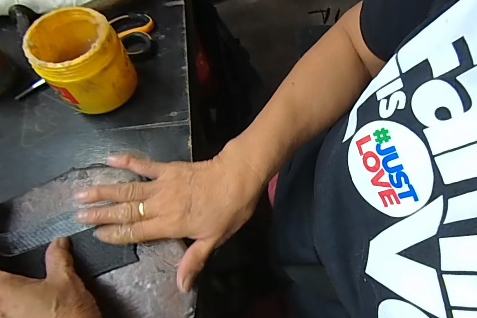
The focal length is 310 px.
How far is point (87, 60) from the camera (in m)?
0.326
